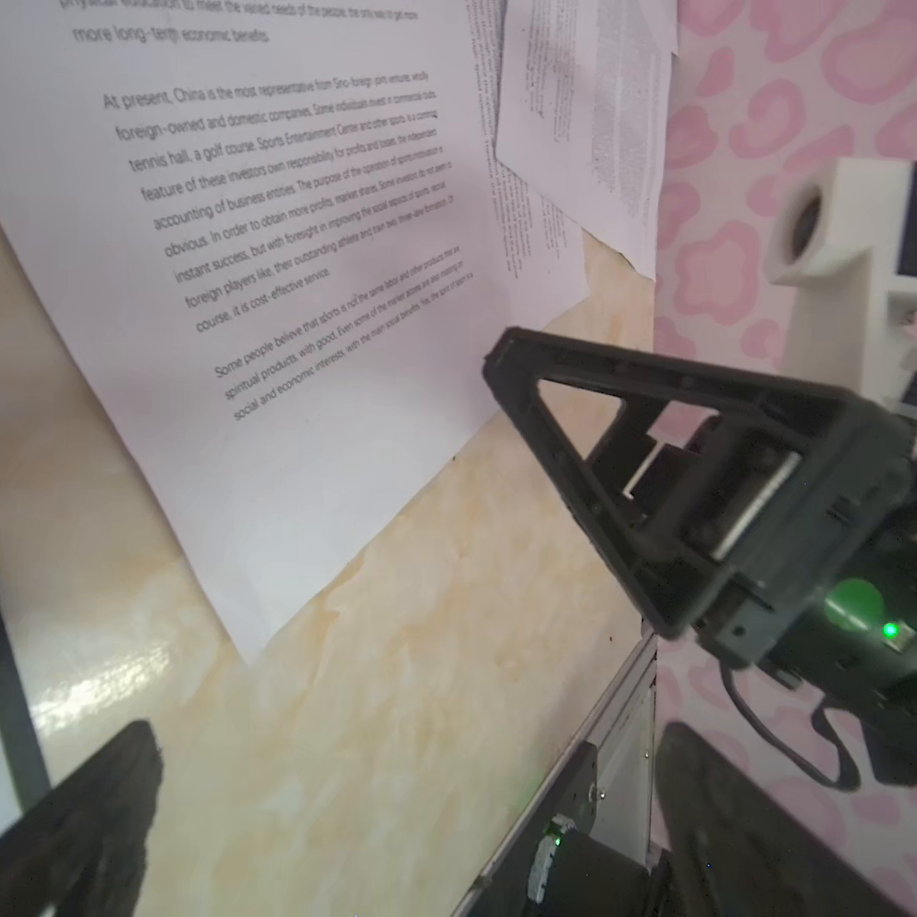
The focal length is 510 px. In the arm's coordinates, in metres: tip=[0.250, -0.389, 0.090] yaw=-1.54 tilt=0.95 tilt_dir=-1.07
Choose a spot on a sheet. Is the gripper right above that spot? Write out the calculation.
Sheet: pixel (285, 250)
Where the gripper would land: (171, 637)
Offset right in the image ≈ 0.039 m
Offset up in the image ≈ 0.106 m
Image right, in the arm's axes = (cos(yaw), sin(yaw)) = (cos(-1.54), sin(-1.54)) = (0.031, -1.000)
Image up, in the arm's axes = (-sin(yaw), cos(yaw)) = (1.000, 0.031)
Move = offset right × image right + offset up × image up = 0.039 × (0.031, -1.000) + 0.106 × (1.000, 0.031) = (0.107, -0.036) m
New position = tip + move = (0.250, -0.389) + (0.107, -0.036) = (0.357, -0.425) m
Distance to move = √(0.107² + (-0.036)²) = 0.113 m
Lined up (within 0.02 m)? 0.113 ≥ 0.02, so no
